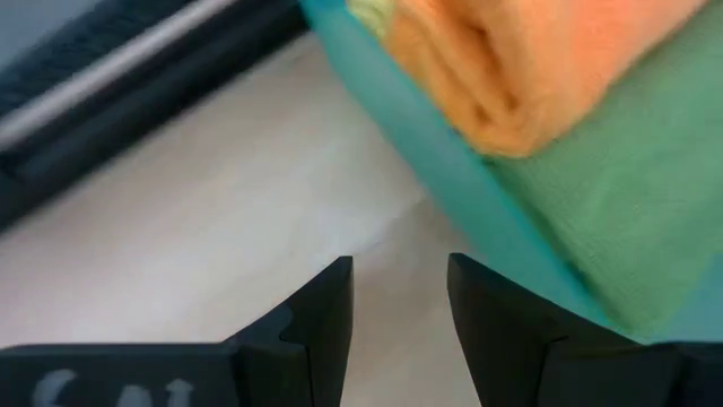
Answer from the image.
Looking at this photo, what's the depth of the point at 252,33? Measure in centimetres. Format: JSON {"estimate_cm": 15.1}
What's the depth to the orange towel at 542,57? Measure in centimetres. Format: JSON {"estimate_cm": 9.0}
the point at 290,310 or the point at 604,120 nearer to camera
Format: JSON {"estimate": "point at 290,310"}
From the viewpoint of this shot, is the point at 232,267 under 7.1 centimeters away? Format: JSON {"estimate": false}
Roughly how much farther back than the point at 606,284 is the point at 115,28? Measure in centimetres. Format: JSON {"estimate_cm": 38.1}
